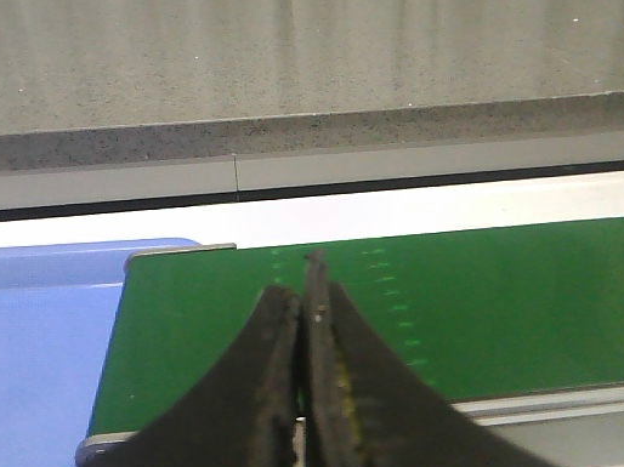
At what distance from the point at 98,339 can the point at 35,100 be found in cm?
29.2

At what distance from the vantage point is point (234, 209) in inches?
23.73

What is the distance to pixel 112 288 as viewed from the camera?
50.0 centimetres

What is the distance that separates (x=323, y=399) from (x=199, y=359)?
288 mm

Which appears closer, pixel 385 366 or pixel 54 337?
pixel 385 366

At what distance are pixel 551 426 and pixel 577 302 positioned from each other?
0.079 metres

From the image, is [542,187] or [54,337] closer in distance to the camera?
[54,337]

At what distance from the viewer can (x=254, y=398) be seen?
74 millimetres

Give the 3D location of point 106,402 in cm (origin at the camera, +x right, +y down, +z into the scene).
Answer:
(-11.1, 9.1, 33.0)

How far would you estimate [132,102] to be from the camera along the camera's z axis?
1.962 feet

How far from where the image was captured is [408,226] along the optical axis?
0.567 metres

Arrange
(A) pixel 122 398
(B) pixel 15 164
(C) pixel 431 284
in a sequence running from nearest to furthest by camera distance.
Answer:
(A) pixel 122 398, (C) pixel 431 284, (B) pixel 15 164

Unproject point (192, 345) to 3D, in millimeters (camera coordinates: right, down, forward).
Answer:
(-72, 67, 364)

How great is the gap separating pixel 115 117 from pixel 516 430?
435mm

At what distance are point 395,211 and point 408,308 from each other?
8.46 inches

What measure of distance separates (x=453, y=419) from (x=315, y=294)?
0.040 meters

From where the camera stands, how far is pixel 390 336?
36.6 centimetres

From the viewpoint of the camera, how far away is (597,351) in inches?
13.88

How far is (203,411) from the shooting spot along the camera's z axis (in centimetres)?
7.1

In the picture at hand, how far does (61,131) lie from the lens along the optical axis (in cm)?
54.5

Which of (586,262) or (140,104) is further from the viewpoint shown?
(140,104)

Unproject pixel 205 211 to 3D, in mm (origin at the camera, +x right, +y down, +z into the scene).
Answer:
(-107, -22, 600)

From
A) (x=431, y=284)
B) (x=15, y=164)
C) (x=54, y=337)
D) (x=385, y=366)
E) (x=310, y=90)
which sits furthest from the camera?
(x=310, y=90)
